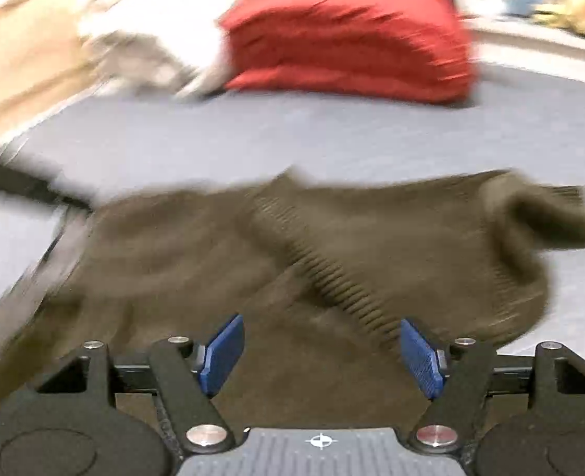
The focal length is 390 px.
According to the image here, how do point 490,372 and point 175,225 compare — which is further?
point 175,225

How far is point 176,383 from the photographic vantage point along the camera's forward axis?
76 millimetres

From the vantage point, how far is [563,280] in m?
0.345

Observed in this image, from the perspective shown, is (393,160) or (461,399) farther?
(393,160)

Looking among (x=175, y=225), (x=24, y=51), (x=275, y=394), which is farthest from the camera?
(x=24, y=51)

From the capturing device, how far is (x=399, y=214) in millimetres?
402

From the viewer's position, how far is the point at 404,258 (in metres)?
0.351

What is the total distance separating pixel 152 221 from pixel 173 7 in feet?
2.442

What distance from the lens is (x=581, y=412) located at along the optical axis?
5.2 cm

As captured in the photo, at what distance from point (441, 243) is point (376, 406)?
0.181 meters

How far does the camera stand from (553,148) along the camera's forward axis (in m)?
0.591

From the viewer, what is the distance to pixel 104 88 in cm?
113.9

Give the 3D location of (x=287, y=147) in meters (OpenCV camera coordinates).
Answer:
(-0.009, -0.156, 0.665)

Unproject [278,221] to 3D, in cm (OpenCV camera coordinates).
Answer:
(-1.4, -1.7, 40.2)

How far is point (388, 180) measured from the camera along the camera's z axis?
54.5cm

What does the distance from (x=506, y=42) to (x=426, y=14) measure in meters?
0.563

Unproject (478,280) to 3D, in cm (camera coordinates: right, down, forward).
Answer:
(17.3, 4.0, 33.5)

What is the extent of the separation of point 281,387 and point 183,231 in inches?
9.98

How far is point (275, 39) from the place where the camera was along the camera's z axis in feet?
2.647

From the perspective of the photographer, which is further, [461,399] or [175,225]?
[175,225]

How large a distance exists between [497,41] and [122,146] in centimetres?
116.8

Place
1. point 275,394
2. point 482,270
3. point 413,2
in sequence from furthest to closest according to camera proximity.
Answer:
point 413,2 > point 482,270 > point 275,394

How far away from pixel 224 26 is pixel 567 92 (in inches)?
38.16
